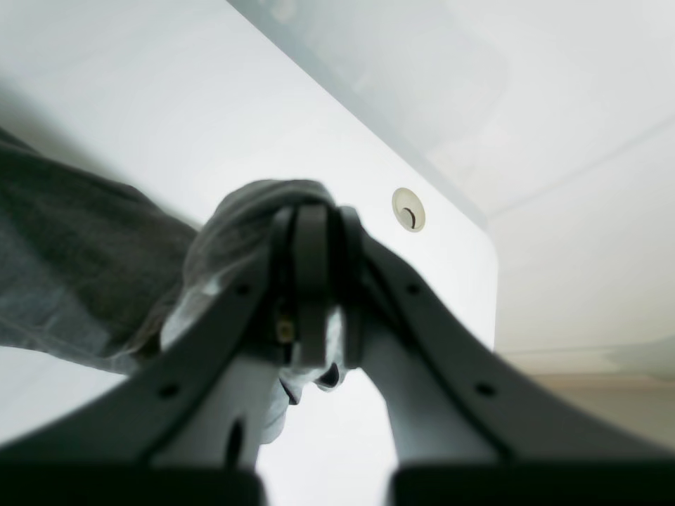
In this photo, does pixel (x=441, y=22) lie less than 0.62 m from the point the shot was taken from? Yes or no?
Yes
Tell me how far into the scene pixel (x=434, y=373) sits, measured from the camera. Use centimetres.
Looks like 6.3 cm.
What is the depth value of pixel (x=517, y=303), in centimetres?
Around 97.2 cm.
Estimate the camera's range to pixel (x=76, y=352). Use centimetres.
Close to 22.6 cm.
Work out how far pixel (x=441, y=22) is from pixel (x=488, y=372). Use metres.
The distance is about 0.536 m.
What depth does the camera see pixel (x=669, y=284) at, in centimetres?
Maybe 77.8 cm.
